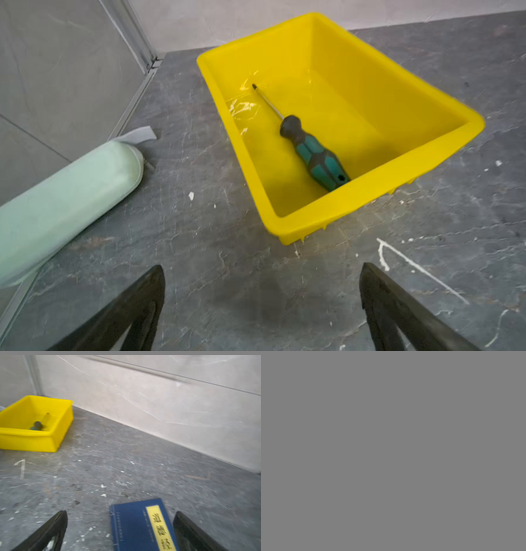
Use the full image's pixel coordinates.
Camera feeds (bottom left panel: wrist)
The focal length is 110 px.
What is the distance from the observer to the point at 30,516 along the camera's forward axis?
20.9 cm

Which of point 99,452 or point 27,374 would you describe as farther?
point 27,374

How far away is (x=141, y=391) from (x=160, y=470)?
1.049ft

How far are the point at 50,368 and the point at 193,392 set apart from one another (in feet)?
2.27

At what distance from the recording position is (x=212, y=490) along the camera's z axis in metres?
0.36

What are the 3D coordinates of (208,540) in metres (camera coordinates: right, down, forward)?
(0.045, 0.047, 0.068)

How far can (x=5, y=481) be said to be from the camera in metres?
0.24

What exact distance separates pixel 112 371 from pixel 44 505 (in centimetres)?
50.5

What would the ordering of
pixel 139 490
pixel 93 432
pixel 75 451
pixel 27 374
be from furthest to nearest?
pixel 27 374 → pixel 93 432 → pixel 75 451 → pixel 139 490

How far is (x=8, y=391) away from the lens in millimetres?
503

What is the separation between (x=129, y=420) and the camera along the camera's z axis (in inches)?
21.77

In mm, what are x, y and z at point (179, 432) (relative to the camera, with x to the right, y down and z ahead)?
(216, -89, 509)

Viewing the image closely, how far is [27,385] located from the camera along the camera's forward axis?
564 mm

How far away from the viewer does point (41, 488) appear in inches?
9.87

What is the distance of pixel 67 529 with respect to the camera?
0.682ft

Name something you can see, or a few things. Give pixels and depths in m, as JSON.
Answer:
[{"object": "blue book", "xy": [140, 524], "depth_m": 0.233}, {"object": "bin", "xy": [26, 441], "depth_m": 0.286}]

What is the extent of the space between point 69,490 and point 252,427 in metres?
0.63

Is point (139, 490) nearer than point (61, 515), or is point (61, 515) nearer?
point (61, 515)
